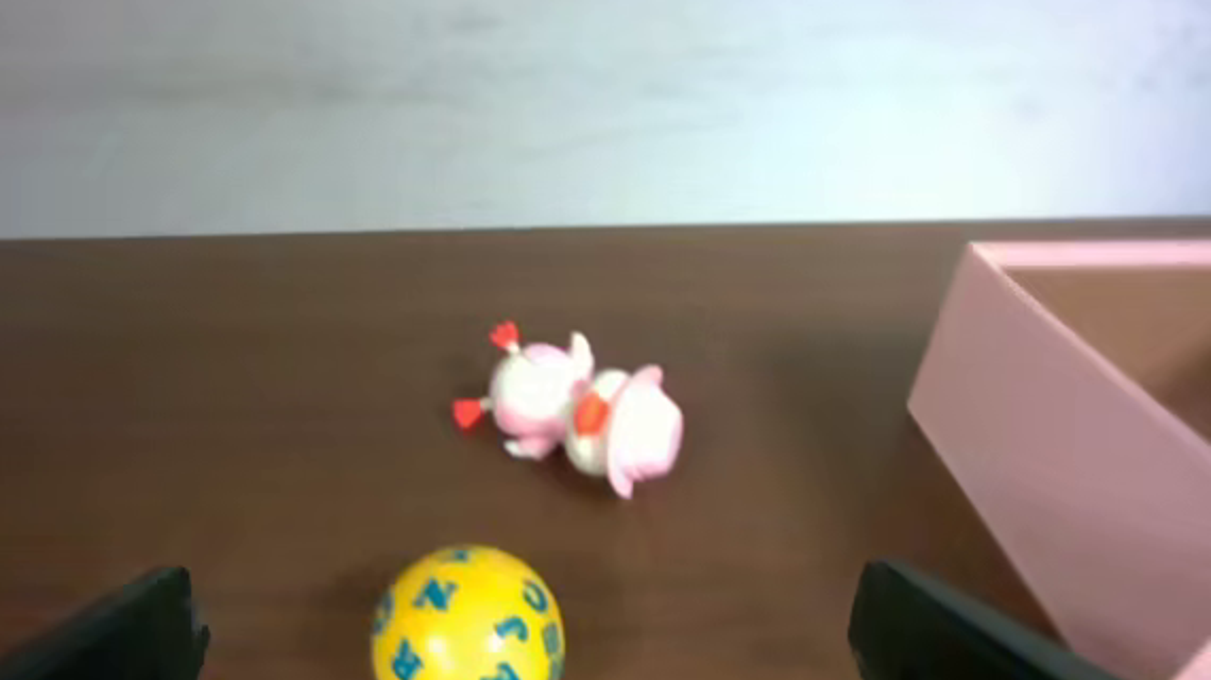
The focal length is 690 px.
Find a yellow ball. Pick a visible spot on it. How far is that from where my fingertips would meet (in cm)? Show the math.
Where the fingertips would meet: at (525, 601), depth ≈ 9.5 cm
Yellow ball: at (468, 632), depth ≈ 21.9 cm
Ahead = object depth − fingertip depth = 21.9 − 9.5 = 12.4 cm
Right of the fingertips ≈ -1.9 cm
Down from the fingertips ≈ 5.4 cm
Total distance = √(ahead² + right² + down²) = √(12.4² + (-1.9)² + 5.4²) = 13.7 cm
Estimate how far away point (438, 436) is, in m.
0.39
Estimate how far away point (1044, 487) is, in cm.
28.7
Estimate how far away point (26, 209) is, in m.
0.61
